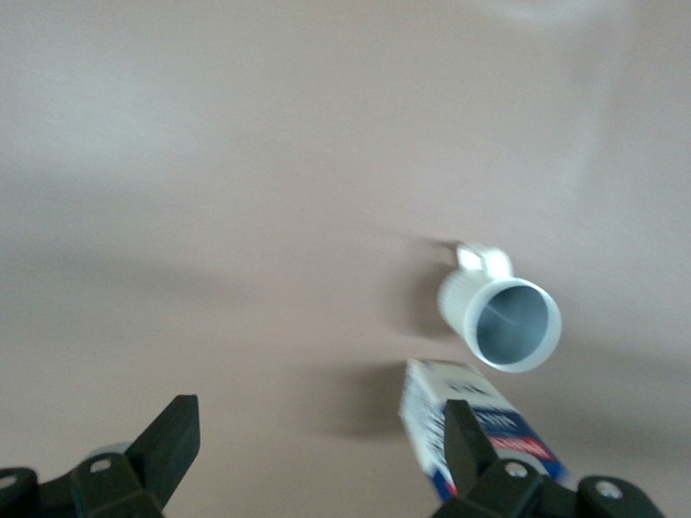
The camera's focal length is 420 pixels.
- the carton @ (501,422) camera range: 34.8 cm
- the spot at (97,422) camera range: 45.6 cm
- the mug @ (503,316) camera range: 45.5 cm
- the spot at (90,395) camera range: 45.1 cm
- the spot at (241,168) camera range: 42.6 cm
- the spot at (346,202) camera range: 43.8 cm
